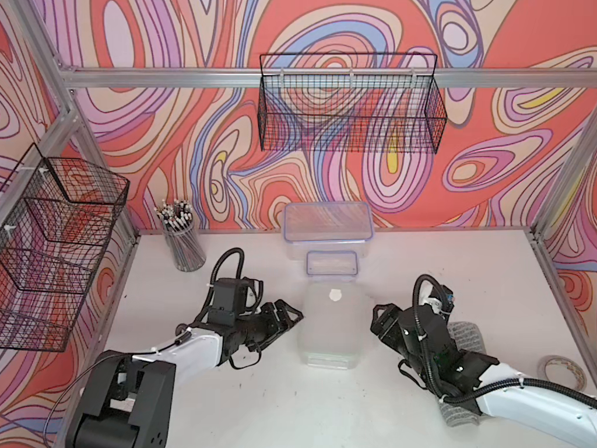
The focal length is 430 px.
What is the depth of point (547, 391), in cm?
53.4
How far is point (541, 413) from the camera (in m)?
0.52
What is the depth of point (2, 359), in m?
0.76
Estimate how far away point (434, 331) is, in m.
0.63
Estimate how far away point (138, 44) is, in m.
0.88
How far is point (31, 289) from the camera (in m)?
0.77
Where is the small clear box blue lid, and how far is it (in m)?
(315, 262), 1.136 m
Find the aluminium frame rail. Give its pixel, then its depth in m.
(257, 77), 0.878 m
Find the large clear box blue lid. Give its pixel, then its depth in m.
(307, 227), 1.262 m
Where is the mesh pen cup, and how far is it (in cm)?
(188, 253), 109.2 cm
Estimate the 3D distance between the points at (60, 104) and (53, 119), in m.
0.04
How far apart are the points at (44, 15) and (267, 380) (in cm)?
85.1
